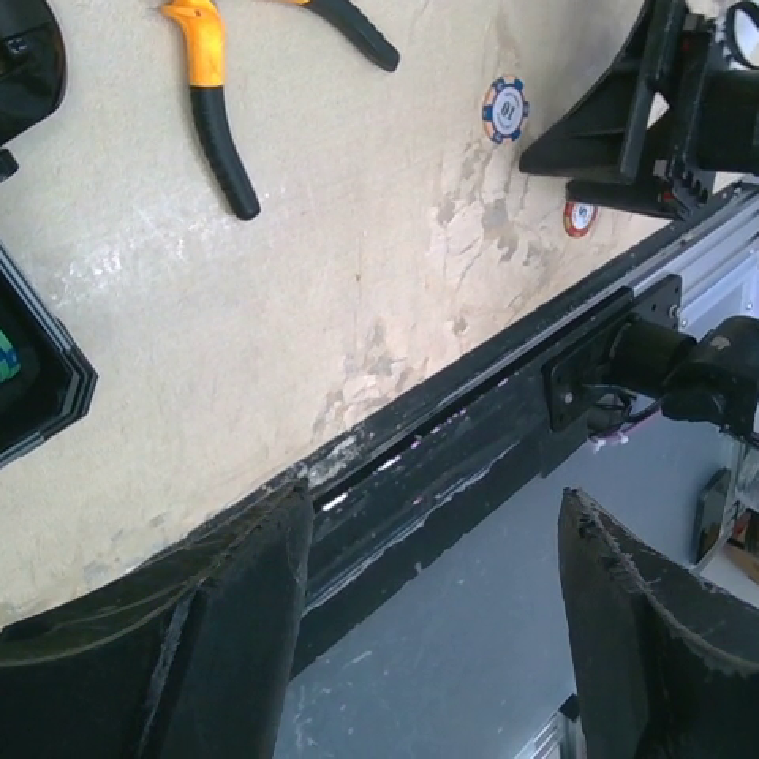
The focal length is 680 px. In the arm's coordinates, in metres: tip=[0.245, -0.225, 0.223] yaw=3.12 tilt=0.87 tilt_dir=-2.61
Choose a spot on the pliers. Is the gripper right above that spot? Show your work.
Pliers: pixel (366, 40)
Going straight down, the gripper lands at: (88, 290)
Error right in the picture ≈ 0.139 m
Error up in the picture ≈ 0.098 m
Picture right, in the arm's axes = (cos(yaw), sin(yaw)) = (cos(3.12), sin(3.12)) = (-1.000, 0.022)
Picture up, in the arm's axes = (-sin(yaw), cos(yaw)) = (-0.022, -1.000)
Move = error right × picture right + error up × picture up = 0.139 × (-1.000, 0.022) + 0.098 × (-0.022, -1.000) = (-0.141, -0.095) m
Target = tip + move = (0.245, -0.225) + (-0.141, -0.095) = (0.104, -0.320) m
Length of the move = √((-0.141)² + (-0.095)²) = 0.170 m
Lined up (within 0.02 m)? 0.170 ≥ 0.02, so no
